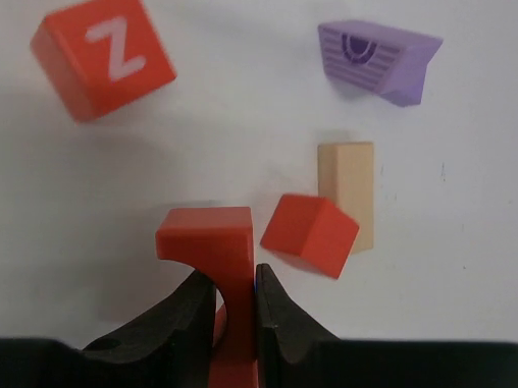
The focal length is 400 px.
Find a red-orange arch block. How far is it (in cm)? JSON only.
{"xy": [211, 239], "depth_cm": 12.2}
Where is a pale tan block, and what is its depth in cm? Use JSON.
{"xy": [345, 163], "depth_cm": 20.4}
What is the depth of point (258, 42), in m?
0.18
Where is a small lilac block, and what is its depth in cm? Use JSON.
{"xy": [378, 58], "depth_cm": 18.1}
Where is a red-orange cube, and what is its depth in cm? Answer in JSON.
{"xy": [97, 48], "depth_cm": 11.6}
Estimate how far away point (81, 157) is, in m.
0.14
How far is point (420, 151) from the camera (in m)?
0.27
